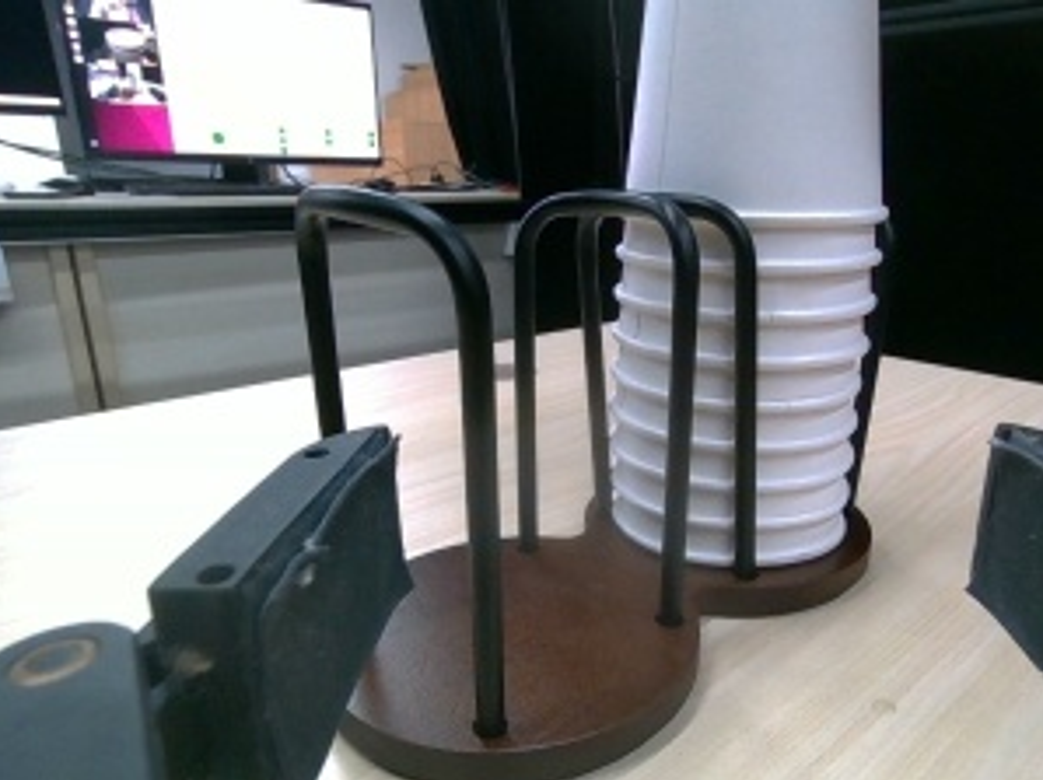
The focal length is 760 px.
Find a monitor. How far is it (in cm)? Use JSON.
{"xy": [222, 82], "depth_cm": 162.0}
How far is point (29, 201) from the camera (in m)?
1.160
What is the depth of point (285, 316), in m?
1.523
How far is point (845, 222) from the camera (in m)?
0.221
